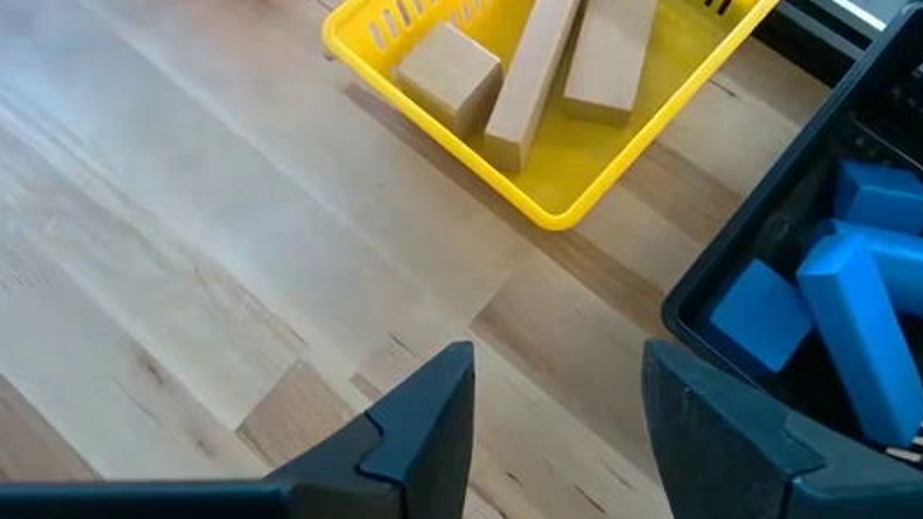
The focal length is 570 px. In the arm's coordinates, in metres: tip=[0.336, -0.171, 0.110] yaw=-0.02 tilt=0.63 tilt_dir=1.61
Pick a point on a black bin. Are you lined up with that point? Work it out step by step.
Black bin: pixel (780, 250)
Where the gripper would land if it went straight down: (547, 394)
Error right in the picture ≈ 0.098 m
Error up in the picture ≈ 0.058 m
Picture right, in the arm's axes = (cos(yaw), sin(yaw)) = (cos(-0.02), sin(-0.02)) = (1.000, -0.020)
Picture up, in the arm's axes = (-sin(yaw), cos(yaw)) = (0.020, 1.000)
Move = error right · picture right + error up · picture up = 0.098 · (1.000, -0.020) + 0.058 · (0.020, 1.000) = (0.099, 0.056) m
Target = tip + move = (0.336, -0.171) + (0.099, 0.056) = (0.435, -0.115) m
Distance to move = √(0.099² + 0.056²) = 0.114 m
Lined up (within 0.02 m)? 0.114 ≥ 0.02, so no
